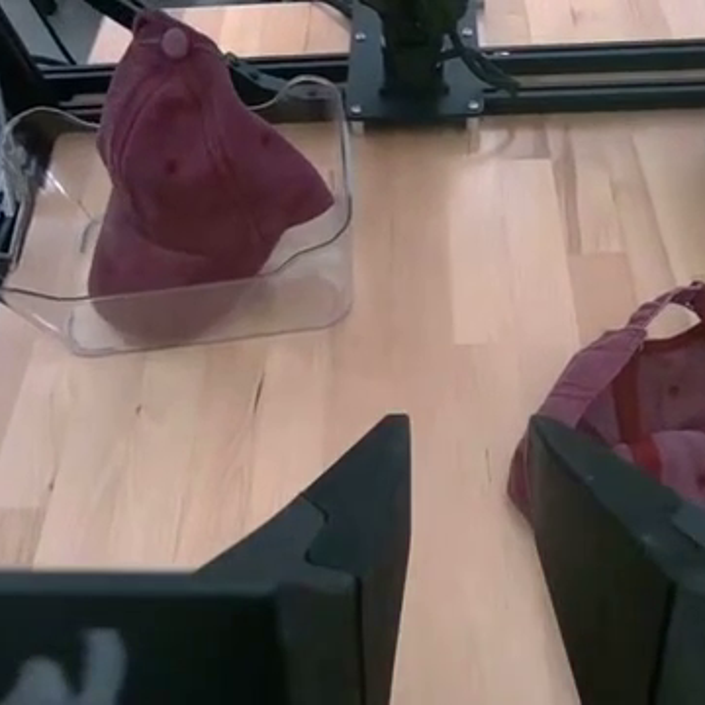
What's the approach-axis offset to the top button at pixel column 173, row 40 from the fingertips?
32.6 cm

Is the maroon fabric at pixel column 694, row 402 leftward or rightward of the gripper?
Right

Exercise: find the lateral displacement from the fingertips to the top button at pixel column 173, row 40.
Left 15.0 cm

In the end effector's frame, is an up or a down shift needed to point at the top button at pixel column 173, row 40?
Up

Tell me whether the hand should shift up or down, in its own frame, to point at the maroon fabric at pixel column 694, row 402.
Down

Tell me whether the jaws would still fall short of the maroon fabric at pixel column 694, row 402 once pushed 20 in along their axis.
No

